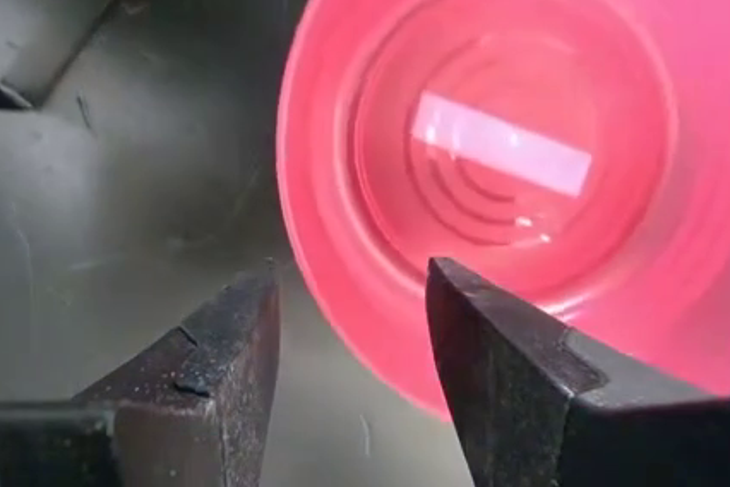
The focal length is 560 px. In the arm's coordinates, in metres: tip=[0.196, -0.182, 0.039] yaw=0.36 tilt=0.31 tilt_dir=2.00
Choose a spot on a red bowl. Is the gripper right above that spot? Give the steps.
Red bowl: at (569, 107)
Where the gripper would land: (359, 259)
Offset right in the image ≈ 0.059 m
Offset up in the image ≈ 0.042 m
Image right, in the arm's axes = (cos(yaw), sin(yaw)) = (cos(0.36), sin(0.36)) = (0.936, 0.352)
Image up, in the arm's axes = (-sin(yaw), cos(yaw)) = (-0.352, 0.936)
Move = offset right × image right + offset up × image up = 0.059 × (0.936, 0.352) + 0.042 × (-0.352, 0.936) = (0.040, 0.060) m
Goal = tip + move = (0.196, -0.182) + (0.040, 0.060) = (0.236, -0.122) m
Distance to move = √(0.040² + 0.060²) = 0.072 m
Lined up (within 0.02 m)? 0.072 ≥ 0.02, so no
